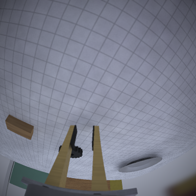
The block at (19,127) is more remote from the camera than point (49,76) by 1.3in.
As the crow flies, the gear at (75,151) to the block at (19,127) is 4.2in.
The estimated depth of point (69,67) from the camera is 3.5in.
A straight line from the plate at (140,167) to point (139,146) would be 7.8in long.
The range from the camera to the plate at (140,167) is 12.0in.
